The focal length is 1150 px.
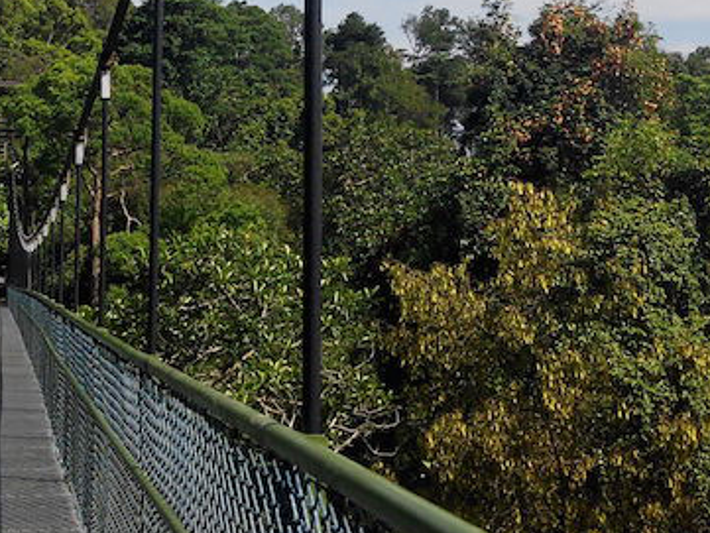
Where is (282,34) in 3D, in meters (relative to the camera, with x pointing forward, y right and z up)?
(72.49, -4.53, 14.66)

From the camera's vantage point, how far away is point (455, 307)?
14142 millimetres

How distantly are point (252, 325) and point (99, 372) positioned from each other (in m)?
9.13

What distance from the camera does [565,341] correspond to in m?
13.0

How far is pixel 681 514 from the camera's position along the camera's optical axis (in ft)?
39.5

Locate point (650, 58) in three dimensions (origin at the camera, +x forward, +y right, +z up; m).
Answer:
(20.01, 4.71, 3.46)

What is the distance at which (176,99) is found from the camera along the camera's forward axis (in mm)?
28756

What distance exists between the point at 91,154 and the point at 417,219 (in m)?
12.5

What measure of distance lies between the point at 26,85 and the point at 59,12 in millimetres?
31282

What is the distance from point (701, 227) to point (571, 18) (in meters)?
5.57

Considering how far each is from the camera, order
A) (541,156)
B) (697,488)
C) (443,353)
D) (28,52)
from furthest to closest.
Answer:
(28,52) > (541,156) > (443,353) > (697,488)

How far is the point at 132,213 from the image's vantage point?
2992cm

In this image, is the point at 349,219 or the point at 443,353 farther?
the point at 349,219

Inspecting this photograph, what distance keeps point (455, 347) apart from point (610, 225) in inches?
87.2

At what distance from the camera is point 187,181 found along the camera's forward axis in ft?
79.8

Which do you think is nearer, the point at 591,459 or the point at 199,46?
the point at 591,459

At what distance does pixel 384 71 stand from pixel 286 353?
1882 inches

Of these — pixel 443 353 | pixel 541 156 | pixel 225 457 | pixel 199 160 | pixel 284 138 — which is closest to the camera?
pixel 225 457

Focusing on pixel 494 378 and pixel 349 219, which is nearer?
pixel 494 378

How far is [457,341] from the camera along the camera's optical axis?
14.1m

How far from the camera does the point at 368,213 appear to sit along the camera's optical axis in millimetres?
22176

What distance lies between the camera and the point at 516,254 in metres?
13.8

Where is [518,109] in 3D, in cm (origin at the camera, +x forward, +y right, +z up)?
(1964, 260, 260)
